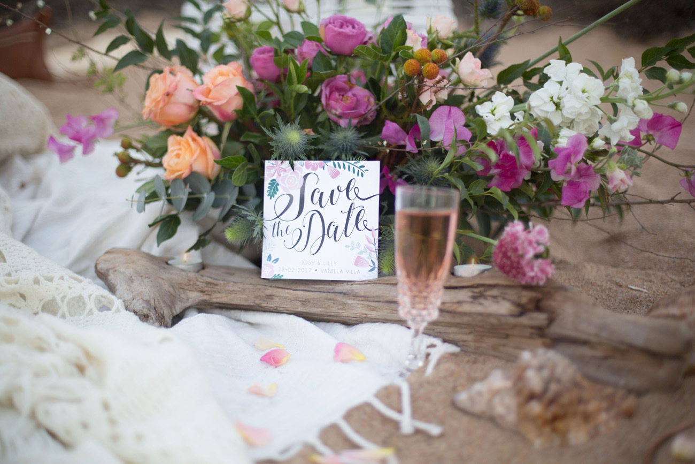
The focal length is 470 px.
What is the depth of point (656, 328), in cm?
43.4
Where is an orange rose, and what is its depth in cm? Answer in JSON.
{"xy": [223, 90], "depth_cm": 66.0}
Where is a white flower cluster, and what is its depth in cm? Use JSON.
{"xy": [627, 109], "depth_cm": 54.9}
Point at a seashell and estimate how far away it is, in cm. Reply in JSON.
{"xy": [547, 400], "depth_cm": 41.4}
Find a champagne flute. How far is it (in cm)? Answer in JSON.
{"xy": [423, 256], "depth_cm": 45.6}
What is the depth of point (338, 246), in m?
0.660
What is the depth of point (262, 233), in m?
0.672
